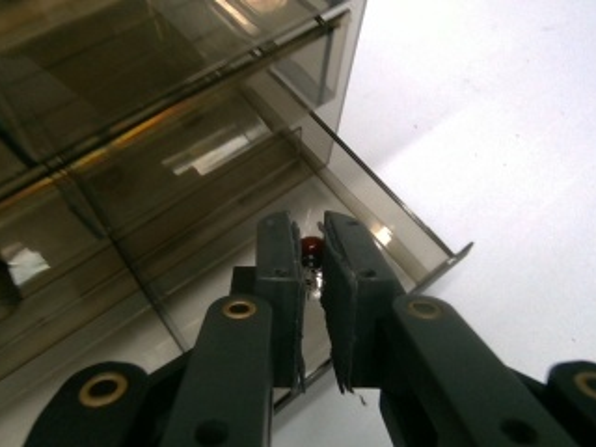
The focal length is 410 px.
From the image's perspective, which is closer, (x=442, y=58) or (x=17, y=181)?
(x=17, y=181)

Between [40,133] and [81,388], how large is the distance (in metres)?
0.044

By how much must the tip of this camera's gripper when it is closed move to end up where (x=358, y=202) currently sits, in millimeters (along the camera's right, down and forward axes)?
(20, -15, 31)

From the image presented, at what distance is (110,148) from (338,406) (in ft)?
0.321

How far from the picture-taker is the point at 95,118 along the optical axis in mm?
73

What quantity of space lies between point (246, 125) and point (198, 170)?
1.7cm

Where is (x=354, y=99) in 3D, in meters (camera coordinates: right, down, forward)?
(0.024, -0.053, 0.176)

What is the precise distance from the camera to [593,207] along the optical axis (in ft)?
0.529

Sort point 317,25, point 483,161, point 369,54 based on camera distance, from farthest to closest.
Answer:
1. point 369,54
2. point 483,161
3. point 317,25

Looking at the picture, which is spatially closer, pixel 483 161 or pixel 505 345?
pixel 505 345

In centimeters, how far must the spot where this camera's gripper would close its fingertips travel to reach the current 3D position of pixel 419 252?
4.3

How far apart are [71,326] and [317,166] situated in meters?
0.100

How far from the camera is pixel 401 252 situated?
0.140 meters

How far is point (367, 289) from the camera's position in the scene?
0.078m

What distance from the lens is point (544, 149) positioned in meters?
0.171

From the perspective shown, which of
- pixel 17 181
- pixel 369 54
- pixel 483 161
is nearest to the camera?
pixel 17 181

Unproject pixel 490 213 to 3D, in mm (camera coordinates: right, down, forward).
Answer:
(72, -4, 157)

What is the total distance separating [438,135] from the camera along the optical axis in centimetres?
17.1

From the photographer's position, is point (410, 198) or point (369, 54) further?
point (369, 54)

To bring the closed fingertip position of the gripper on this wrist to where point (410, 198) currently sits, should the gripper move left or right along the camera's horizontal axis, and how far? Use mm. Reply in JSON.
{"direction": "right", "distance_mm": 42}

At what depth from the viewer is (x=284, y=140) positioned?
0.149 m

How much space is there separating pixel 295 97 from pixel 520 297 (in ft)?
0.336

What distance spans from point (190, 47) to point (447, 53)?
15.1 centimetres

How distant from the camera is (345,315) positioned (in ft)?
0.267

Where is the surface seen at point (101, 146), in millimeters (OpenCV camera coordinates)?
(-39, -15, 77)

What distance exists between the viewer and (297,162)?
0.510ft

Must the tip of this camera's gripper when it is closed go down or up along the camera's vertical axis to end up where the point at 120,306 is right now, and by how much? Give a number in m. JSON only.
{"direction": "down", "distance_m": 0.020}
